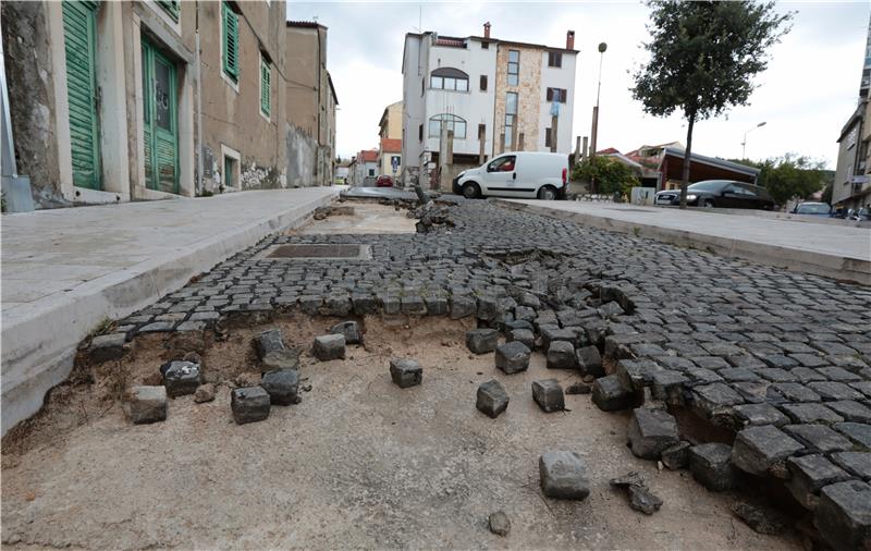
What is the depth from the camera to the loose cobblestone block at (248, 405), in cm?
200.6
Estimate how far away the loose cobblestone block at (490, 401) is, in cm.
214.6
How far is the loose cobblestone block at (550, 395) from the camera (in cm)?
216.8
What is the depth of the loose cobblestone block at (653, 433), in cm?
183.2
